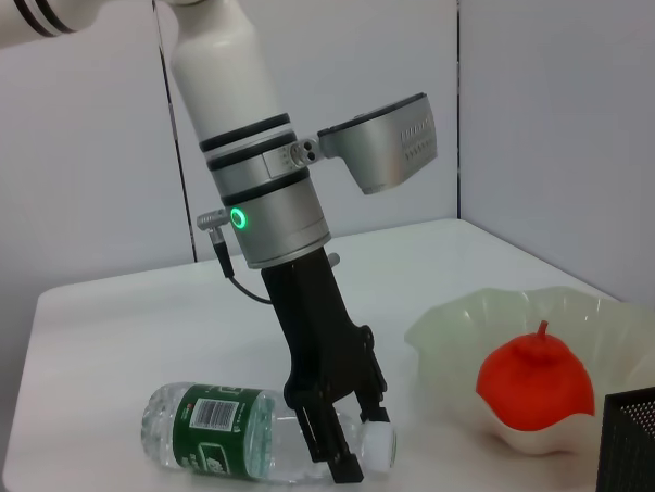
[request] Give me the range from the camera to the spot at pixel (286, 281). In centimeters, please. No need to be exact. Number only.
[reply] 40
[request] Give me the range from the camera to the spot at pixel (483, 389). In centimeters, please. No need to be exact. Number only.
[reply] 49
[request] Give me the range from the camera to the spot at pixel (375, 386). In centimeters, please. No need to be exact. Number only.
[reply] 44
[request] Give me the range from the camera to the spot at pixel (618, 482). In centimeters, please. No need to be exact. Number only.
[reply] 34
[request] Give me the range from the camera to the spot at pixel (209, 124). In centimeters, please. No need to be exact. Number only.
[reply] 38
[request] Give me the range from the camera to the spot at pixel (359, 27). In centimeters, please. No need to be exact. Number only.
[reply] 87
